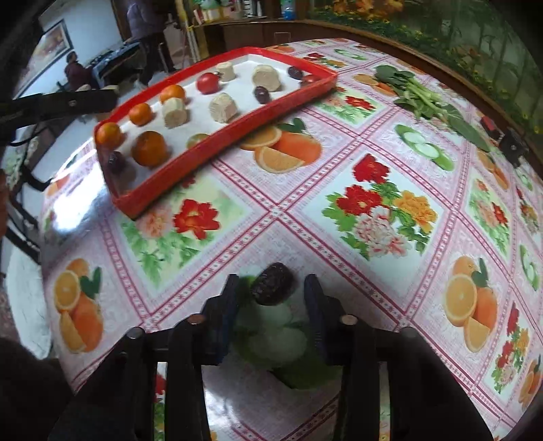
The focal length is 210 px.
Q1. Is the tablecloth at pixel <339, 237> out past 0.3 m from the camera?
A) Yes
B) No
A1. B

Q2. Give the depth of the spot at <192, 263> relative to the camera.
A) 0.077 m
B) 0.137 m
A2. B

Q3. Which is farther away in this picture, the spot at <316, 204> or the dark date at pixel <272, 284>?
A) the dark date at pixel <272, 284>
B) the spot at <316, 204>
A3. B

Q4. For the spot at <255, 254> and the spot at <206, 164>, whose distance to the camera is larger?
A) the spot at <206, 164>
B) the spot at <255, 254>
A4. A

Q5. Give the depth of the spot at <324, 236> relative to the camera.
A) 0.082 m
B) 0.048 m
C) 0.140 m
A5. C

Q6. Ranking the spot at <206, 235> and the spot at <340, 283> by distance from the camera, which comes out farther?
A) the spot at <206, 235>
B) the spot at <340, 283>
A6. A

